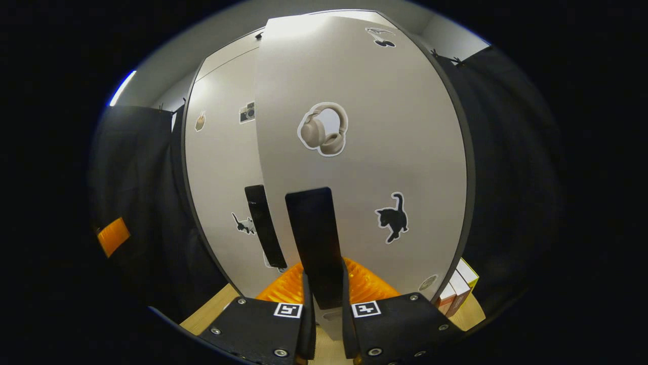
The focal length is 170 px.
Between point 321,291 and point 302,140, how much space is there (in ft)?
0.492

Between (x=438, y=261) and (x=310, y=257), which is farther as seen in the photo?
(x=438, y=261)

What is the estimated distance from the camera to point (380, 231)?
0.146 metres

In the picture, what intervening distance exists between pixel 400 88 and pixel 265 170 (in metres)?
0.152

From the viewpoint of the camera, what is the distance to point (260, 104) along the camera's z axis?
4.74 inches

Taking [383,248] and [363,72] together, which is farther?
[383,248]

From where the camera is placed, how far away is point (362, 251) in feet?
0.489

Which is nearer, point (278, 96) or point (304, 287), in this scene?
point (304, 287)

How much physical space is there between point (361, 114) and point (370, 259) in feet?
0.530

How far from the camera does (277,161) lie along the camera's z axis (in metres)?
0.128

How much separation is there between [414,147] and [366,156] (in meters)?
0.049

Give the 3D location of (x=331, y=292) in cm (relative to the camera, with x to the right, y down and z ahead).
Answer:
(0.6, 10.9, 11.7)

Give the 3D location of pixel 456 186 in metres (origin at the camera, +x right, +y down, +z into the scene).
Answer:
(0.146, 0.000, 0.137)

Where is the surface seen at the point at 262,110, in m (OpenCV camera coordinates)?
(-0.055, -0.076, 0.121)

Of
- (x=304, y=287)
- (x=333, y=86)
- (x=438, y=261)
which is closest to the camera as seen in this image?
(x=304, y=287)

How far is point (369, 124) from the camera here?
126 mm

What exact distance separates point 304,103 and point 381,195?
114 mm

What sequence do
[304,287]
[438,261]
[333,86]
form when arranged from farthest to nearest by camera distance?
[438,261]
[333,86]
[304,287]

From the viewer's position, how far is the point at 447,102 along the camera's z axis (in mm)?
116

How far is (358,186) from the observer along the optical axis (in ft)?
0.448

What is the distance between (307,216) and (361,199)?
0.051m

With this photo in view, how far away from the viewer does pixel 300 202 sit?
0.117m

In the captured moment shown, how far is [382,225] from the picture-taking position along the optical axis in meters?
0.145
